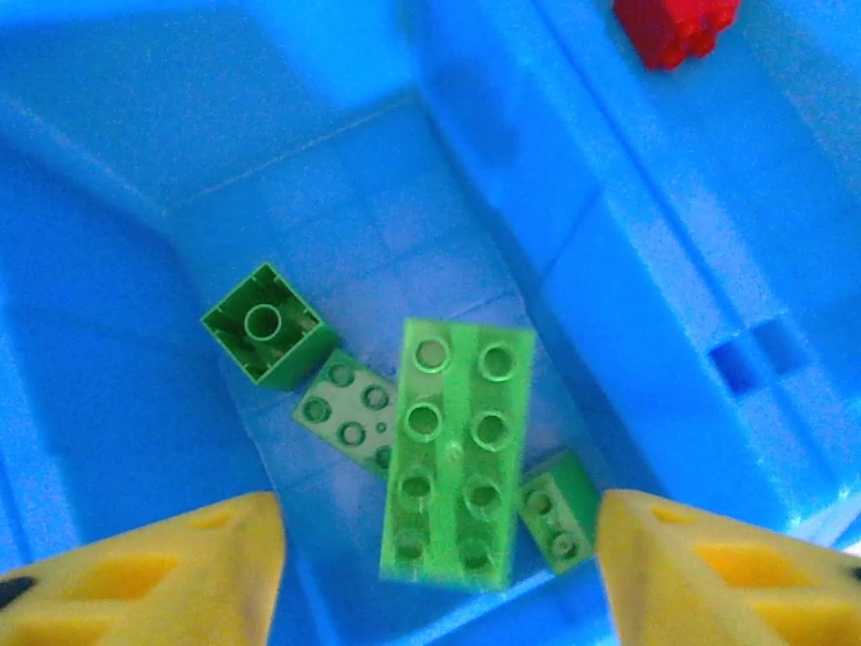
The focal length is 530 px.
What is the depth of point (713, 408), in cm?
11.4
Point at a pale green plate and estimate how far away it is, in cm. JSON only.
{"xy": [347, 409], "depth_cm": 19.6}
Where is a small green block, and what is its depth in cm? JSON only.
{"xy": [267, 326], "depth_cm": 19.1}
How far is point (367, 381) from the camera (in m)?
0.20
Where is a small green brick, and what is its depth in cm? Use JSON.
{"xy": [558, 505], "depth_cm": 17.9}
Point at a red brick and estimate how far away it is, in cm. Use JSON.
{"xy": [674, 23], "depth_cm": 21.5}
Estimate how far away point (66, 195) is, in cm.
16.7
